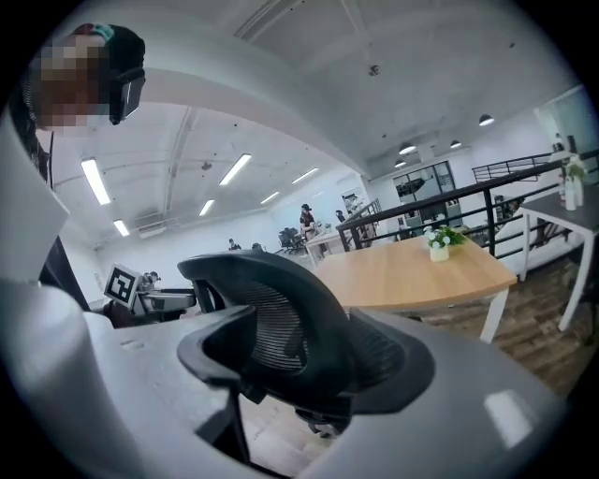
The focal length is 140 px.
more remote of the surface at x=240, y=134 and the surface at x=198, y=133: the surface at x=240, y=134
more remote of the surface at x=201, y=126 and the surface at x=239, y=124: the surface at x=239, y=124
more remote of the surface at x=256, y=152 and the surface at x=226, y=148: the surface at x=256, y=152
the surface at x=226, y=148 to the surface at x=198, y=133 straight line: 3.6 feet
